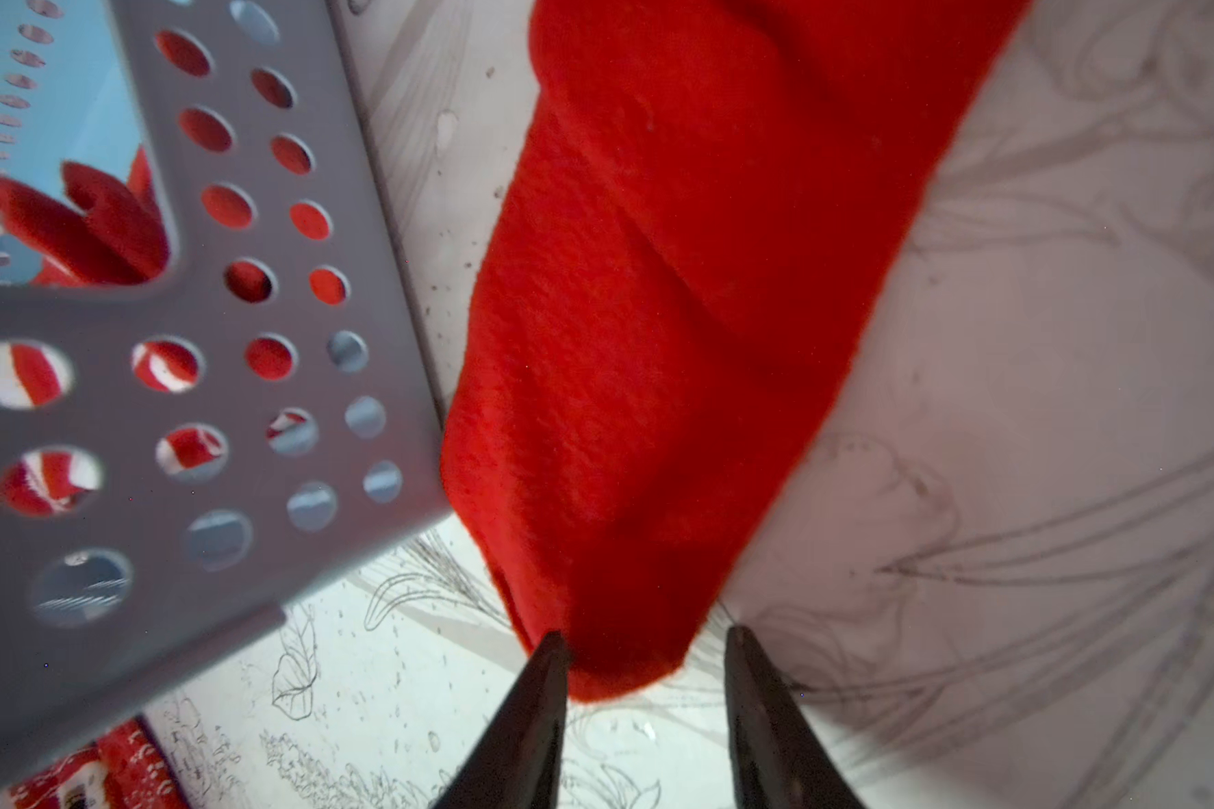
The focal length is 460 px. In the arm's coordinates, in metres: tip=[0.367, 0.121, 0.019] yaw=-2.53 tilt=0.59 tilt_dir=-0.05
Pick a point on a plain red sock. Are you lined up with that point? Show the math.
Plain red sock: at (676, 312)
Where the gripper would land: (649, 658)
Error right in the image ≈ 0.006 m
Error up in the image ≈ 0.066 m
Image right, in the arm's axes = (cos(yaw), sin(yaw)) = (cos(-2.53), sin(-2.53)) = (-0.819, -0.574)
Image up, in the arm's axes = (-sin(yaw), cos(yaw)) = (0.574, -0.819)
Move = error right · image right + error up · image up = 0.006 · (-0.819, -0.574) + 0.066 · (0.574, -0.819) = (0.033, -0.057) m
New position = tip + move = (0.367, 0.121) + (0.033, -0.057) = (0.400, 0.064) m
Distance to move = √(0.033² + (-0.057)²) = 0.066 m
Lined up (within 0.02 m)? 0.066 ≥ 0.02, so no
